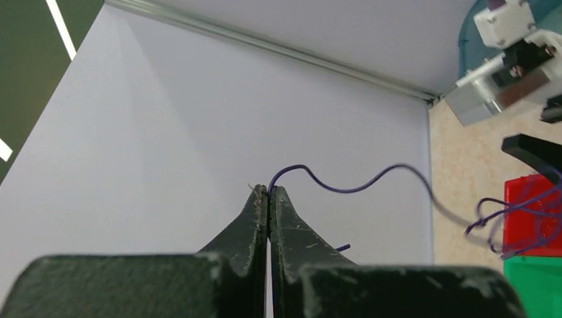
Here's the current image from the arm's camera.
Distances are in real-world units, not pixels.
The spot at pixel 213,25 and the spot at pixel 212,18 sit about 1.9 cm from each other.
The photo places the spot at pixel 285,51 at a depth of 96.2 cm.
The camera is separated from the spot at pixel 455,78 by 97.0 cm.
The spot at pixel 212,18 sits 92.0 cm from the camera.
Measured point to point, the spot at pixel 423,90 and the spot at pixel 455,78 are 9.2 cm apart.
